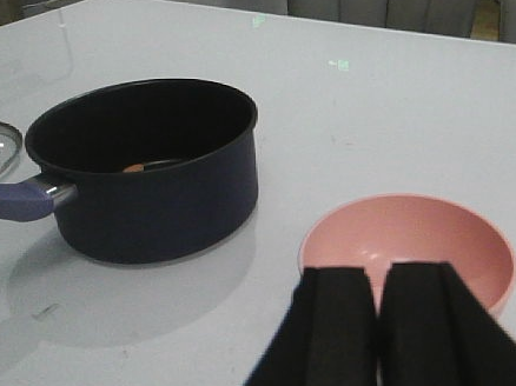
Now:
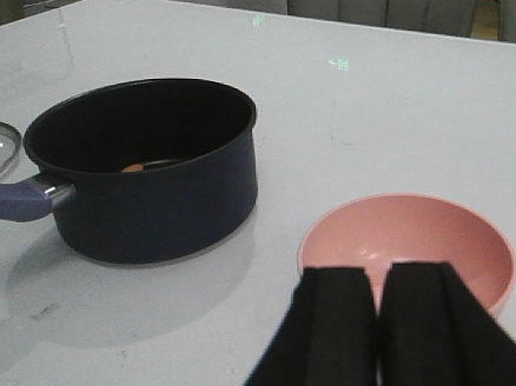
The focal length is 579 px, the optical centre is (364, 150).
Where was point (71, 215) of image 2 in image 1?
[72, 215]
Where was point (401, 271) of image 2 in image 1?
on the gripper
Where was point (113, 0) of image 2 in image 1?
[113, 1]
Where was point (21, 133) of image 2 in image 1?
[22, 133]
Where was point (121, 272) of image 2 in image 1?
[122, 272]
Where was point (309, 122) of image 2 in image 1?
[309, 123]
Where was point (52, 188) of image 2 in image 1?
[53, 188]
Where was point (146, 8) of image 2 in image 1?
[147, 9]
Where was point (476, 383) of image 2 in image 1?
on the gripper
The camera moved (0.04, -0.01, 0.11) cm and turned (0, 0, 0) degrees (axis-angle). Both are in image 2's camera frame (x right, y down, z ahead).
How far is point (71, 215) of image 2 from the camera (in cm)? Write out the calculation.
Match in image 1: (72, 215)
Lens distortion: small
With the camera's turn undone = (72, 215) rotated by (0, 0, 0) degrees = (72, 215)
Disparity in x = 72 - 71 = 1 px, too small to triangulate
Depth by eye ~ 41.6 cm
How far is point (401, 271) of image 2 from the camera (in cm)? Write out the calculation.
Match in image 1: it moves with the camera, so can't triangulate
Depth by eye ~ 10.5 cm
